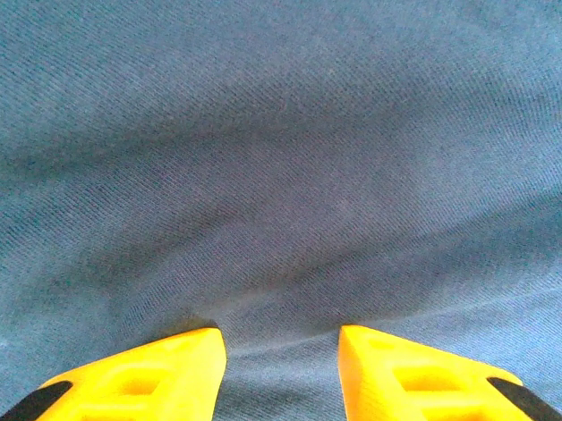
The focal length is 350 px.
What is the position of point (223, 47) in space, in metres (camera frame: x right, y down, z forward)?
(-0.011, -0.032, 0.068)

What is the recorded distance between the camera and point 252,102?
0.238ft

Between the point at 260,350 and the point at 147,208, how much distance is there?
0.154ft

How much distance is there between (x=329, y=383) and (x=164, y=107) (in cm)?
8.7

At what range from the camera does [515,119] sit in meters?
0.09

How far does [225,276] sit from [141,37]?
5.2 cm

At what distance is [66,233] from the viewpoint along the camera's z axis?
0.07m

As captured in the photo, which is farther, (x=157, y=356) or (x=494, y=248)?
(x=494, y=248)

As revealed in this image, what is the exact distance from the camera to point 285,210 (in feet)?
0.27

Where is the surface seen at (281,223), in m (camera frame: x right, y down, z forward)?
(0.000, 0.003, 0.082)

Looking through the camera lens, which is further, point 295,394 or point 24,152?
point 295,394

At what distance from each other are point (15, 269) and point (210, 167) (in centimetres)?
4.5

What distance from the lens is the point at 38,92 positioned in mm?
64

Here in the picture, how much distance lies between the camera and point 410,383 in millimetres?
73

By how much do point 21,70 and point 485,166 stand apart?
103 mm

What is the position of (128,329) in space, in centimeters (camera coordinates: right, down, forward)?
(-3.5, 2.7, 8.0)

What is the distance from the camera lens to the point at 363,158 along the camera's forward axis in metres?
0.08

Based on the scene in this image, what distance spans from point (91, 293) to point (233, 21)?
65mm

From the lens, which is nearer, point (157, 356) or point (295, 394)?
point (157, 356)

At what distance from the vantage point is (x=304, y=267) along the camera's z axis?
0.09m

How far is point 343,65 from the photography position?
7.4 cm
